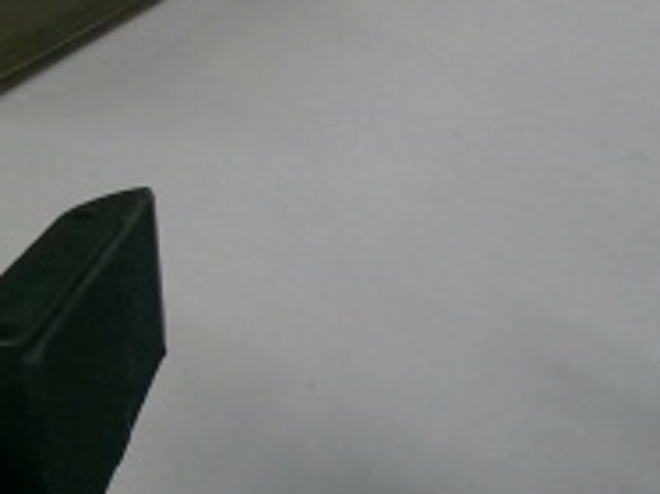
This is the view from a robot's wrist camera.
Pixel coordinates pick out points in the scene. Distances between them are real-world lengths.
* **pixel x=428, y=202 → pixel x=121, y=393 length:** 10.7 centimetres
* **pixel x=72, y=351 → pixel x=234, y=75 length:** 14.8 centimetres
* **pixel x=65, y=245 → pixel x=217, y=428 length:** 6.5 centimetres
